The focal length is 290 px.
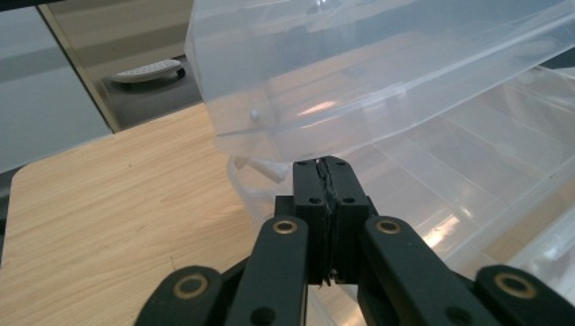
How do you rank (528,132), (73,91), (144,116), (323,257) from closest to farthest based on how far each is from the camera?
(323,257)
(528,132)
(73,91)
(144,116)

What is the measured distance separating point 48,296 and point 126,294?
74mm

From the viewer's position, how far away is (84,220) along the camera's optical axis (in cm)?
33.1

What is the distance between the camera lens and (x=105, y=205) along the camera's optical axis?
1.135 ft

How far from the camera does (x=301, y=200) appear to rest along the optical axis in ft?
0.272

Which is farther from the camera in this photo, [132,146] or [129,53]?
[129,53]

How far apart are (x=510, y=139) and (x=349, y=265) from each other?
39.0cm

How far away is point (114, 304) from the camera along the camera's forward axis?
0.260 meters

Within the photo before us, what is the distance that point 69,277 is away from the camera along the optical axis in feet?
0.925

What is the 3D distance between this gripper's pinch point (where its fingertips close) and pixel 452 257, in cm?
22.5

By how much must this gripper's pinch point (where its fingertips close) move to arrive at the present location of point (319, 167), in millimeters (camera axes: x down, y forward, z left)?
(-4, 4, -2)

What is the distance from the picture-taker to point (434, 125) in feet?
1.266

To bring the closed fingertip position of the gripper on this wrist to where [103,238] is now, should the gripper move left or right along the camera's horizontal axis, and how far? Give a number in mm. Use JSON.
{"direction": "left", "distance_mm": 207}

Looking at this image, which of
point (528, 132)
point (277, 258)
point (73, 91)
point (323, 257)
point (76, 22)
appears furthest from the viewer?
point (73, 91)

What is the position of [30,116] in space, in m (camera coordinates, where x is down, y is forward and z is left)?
(-0.180, 1.146, 1.010)

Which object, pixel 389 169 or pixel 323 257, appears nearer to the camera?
pixel 323 257

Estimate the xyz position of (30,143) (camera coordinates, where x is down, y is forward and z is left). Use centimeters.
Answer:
(-7.6, 119.7, 105.5)

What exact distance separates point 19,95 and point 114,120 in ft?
1.118

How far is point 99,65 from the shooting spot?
1201 millimetres

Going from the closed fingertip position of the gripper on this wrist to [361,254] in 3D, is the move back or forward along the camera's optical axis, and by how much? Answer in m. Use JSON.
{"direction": "back", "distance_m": 0.034}

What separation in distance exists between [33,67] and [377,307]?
4.703ft

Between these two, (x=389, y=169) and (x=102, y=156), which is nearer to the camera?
(x=389, y=169)

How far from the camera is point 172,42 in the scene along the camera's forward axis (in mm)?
1310

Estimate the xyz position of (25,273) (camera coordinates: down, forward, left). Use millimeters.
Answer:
(110, 287, 258)

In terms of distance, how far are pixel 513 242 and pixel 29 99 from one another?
1.496 m

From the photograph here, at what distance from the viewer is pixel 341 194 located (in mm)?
85

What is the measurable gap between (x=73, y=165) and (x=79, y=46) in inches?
39.31
